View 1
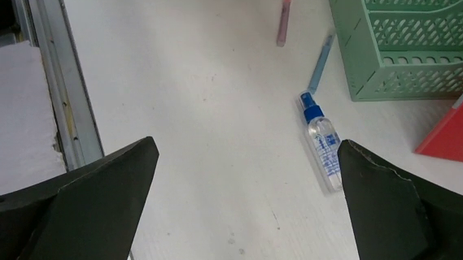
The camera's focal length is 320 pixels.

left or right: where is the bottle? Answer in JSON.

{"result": "right"}

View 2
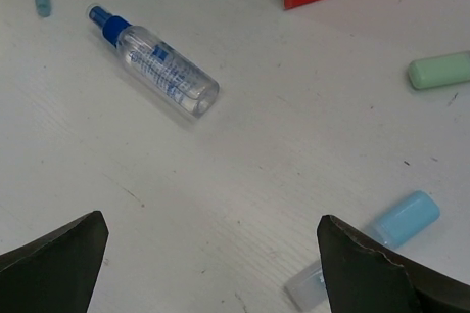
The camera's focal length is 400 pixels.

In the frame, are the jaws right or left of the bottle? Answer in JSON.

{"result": "right"}

